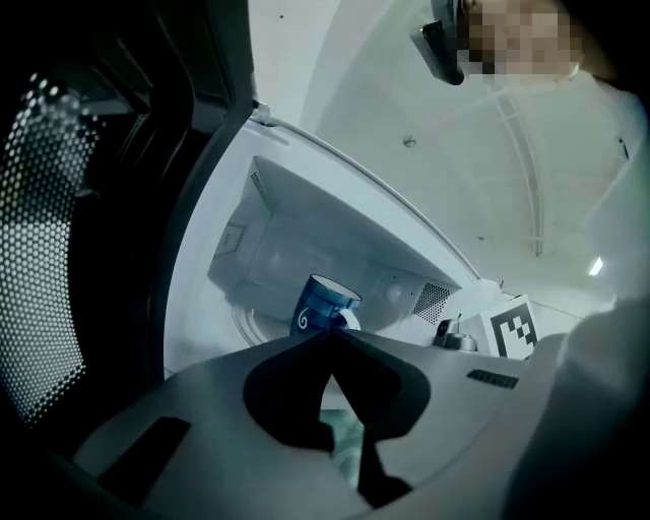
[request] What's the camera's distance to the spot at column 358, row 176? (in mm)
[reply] 112 mm
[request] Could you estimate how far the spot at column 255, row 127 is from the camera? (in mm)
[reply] 87 mm
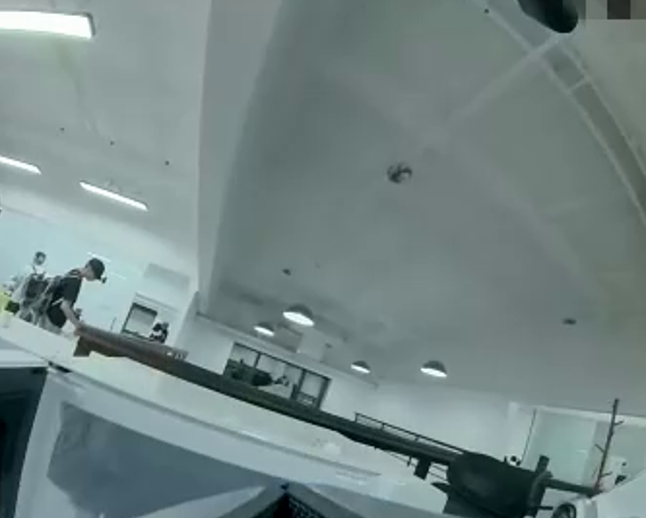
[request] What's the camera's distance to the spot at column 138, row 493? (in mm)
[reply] 230 mm
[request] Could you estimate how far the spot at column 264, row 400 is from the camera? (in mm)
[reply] 949 mm
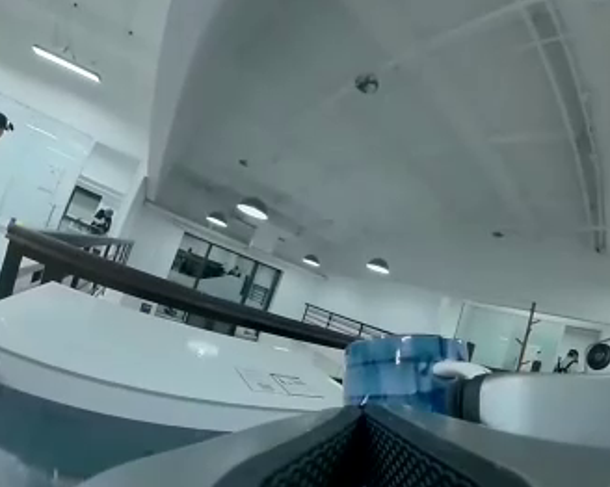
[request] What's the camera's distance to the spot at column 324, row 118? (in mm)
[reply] 3541 mm
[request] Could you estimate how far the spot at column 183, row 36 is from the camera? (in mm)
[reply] 1358 mm
